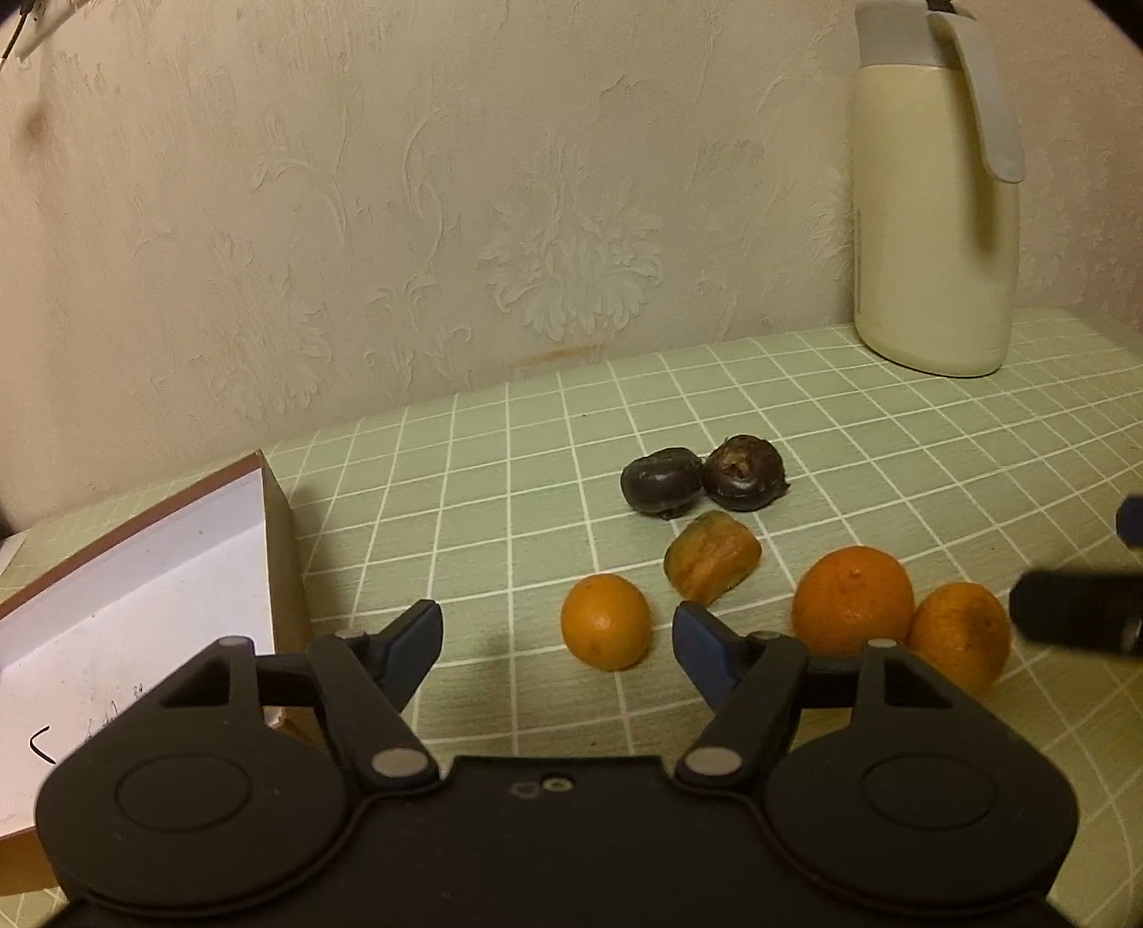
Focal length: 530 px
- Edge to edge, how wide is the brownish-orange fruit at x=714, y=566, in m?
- Looks like 0.035 m.
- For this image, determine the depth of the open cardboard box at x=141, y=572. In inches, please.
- Close to 10.3 in.
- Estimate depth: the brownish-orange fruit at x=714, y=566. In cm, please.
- It's roughly 18.0 cm from the lens.
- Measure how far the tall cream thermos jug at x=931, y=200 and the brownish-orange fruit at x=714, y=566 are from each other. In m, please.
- Estimated: 0.273 m.
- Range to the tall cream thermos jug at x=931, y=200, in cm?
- Depth: 23.4 cm.
